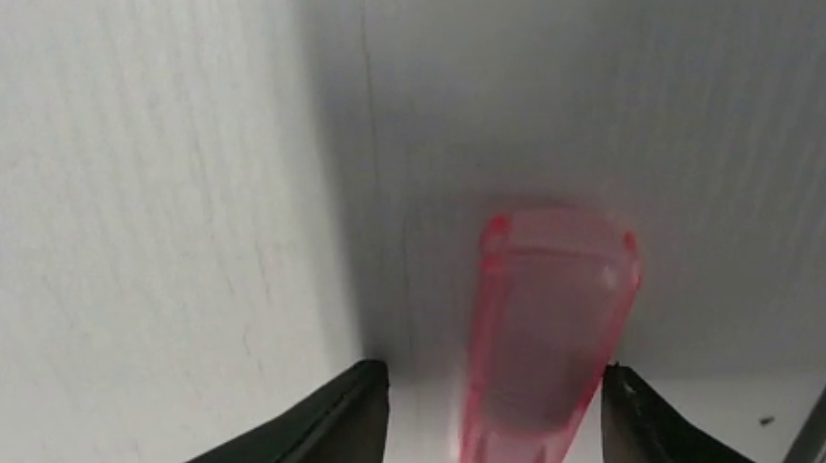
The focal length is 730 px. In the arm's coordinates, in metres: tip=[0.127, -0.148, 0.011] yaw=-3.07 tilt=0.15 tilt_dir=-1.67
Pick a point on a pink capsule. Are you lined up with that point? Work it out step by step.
Pink capsule: at (542, 356)
Where the gripper would land: (491, 379)
Gap right in the image ≈ 0.010 m
Gap up in the image ≈ 0.013 m
Image right, in the arm's axes = (cos(yaw), sin(yaw)) = (cos(-3.07), sin(-3.07)) = (-0.997, -0.072)
Image up, in the arm's axes = (-sin(yaw), cos(yaw)) = (0.072, -0.997)
Move = gap right × image right + gap up × image up = 0.010 × (-0.997, -0.072) + 0.013 × (0.072, -0.997) = (-0.009, -0.014) m
Target = tip + move = (0.127, -0.148) + (-0.009, -0.014) = (0.118, -0.162) m
Distance to move = √((-0.009)² + (-0.014)²) = 0.017 m
Lined up (within 0.02 m)? 0.017 < 0.02, so yes
